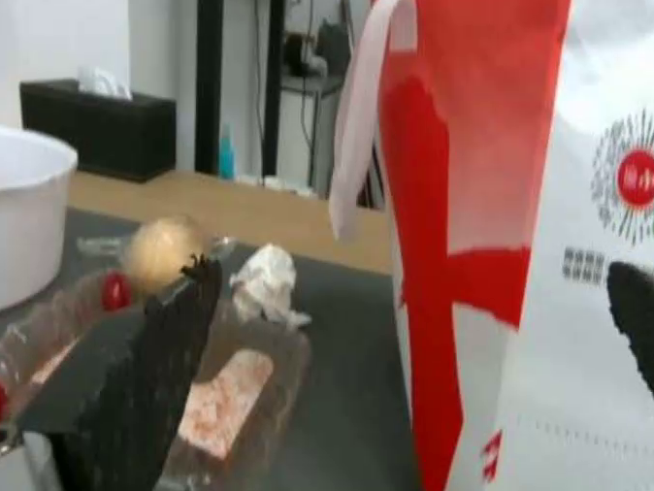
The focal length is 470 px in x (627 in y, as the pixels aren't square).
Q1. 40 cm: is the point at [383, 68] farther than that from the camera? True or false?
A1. False.

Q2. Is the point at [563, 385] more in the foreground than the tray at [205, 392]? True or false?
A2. True.

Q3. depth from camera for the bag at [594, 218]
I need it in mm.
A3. 211 mm.

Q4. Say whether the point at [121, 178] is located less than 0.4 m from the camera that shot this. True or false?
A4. False.

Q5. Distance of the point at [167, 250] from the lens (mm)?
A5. 502 mm.

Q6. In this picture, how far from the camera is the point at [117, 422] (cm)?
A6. 8.9 cm.

